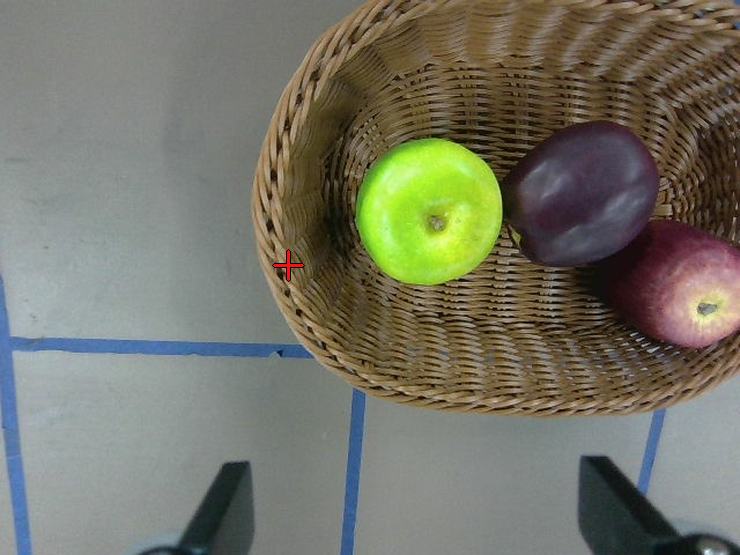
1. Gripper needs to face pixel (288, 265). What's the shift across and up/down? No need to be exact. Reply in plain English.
Move the gripper 6 cm left and 5 cm up.
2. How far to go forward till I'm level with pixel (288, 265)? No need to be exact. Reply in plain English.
Estimated 14 cm.
